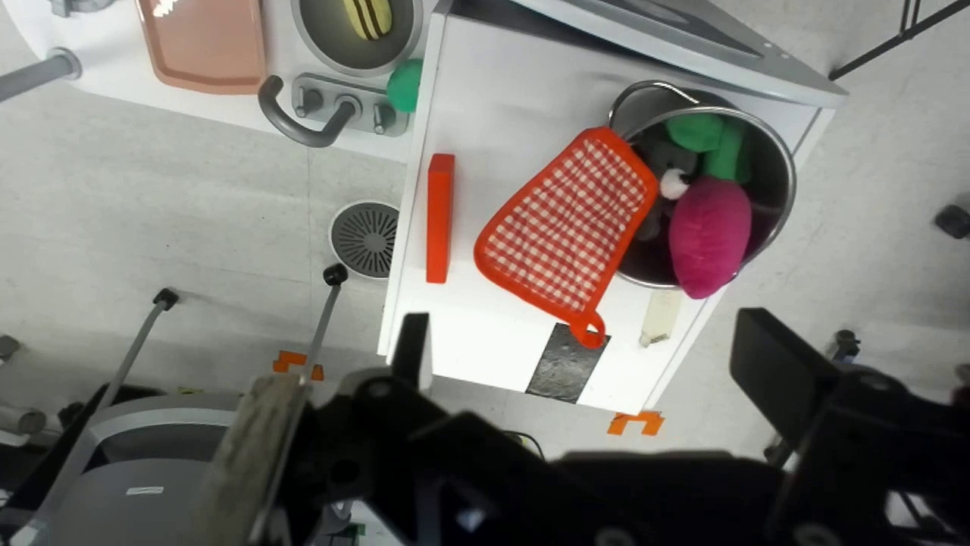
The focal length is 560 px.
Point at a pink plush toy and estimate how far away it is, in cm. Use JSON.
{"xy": [711, 230], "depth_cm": 32.2}
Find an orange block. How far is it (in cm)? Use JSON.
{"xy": [440, 218], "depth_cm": 37.8}
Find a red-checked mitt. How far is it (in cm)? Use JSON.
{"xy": [567, 227], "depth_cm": 33.1}
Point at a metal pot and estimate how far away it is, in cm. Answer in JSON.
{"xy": [771, 178], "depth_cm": 33.5}
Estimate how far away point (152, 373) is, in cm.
180.3
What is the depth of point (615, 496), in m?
0.08
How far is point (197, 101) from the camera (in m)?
0.77
